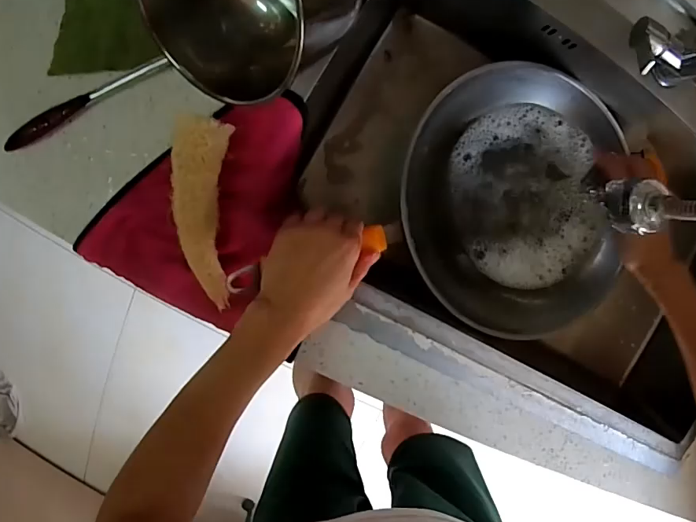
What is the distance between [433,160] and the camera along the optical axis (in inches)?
23.44

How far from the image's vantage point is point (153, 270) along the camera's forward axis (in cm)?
47.2

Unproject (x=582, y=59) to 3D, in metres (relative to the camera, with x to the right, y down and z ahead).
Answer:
(0.271, -0.253, 0.498)

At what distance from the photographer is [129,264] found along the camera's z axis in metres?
0.472

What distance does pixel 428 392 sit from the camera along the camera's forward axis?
510 mm

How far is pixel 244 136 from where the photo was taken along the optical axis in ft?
1.517

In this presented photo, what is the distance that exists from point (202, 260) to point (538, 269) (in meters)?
0.447

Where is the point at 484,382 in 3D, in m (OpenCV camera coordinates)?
(0.150, 0.133, 0.506)

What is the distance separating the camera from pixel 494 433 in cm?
51.6

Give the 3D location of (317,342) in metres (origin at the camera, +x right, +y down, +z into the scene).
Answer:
(-0.032, 0.085, 0.502)

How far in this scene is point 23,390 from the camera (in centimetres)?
133.2

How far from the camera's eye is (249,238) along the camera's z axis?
475mm

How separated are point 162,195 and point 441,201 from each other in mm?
348

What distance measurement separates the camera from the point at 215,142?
1.370 ft

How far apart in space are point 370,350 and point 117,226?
0.300m
